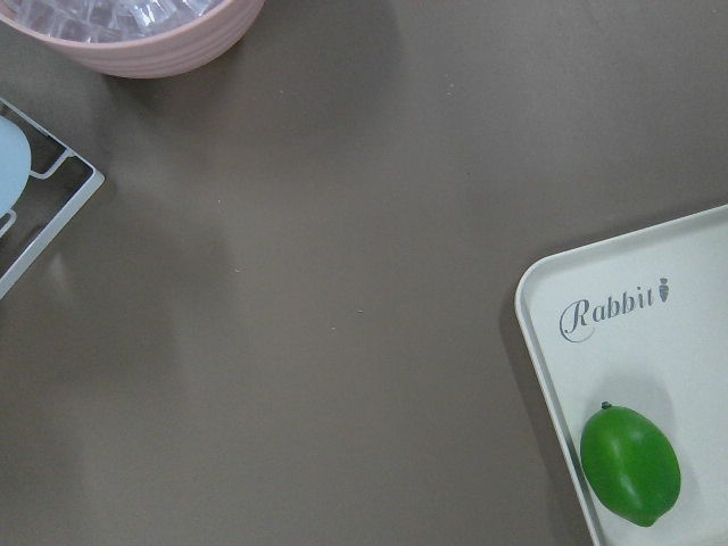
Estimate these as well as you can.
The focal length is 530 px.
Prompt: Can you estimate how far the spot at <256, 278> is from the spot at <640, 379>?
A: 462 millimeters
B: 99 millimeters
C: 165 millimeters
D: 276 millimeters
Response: D

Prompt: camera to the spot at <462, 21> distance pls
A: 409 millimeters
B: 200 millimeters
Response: A

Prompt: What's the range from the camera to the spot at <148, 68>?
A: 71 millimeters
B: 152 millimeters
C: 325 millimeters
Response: C

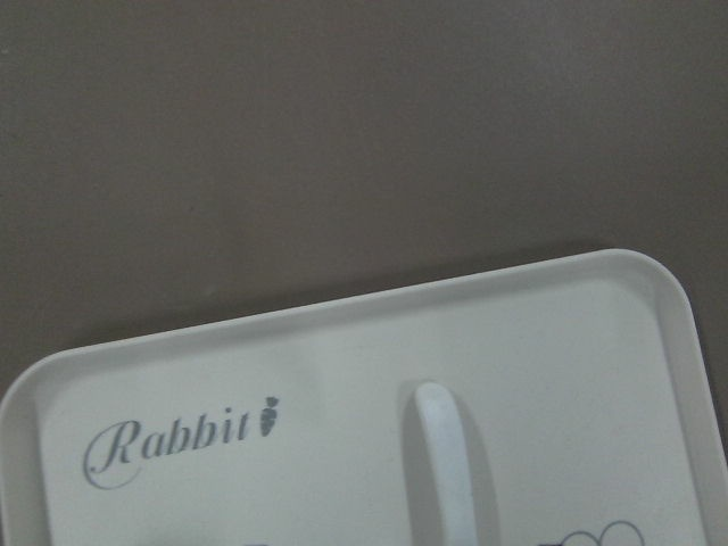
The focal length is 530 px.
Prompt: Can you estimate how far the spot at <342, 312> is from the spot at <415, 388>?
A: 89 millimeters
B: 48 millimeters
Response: B

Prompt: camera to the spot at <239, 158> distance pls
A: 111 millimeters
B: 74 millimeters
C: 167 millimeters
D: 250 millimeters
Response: D

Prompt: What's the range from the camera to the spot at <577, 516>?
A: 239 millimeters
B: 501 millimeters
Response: A

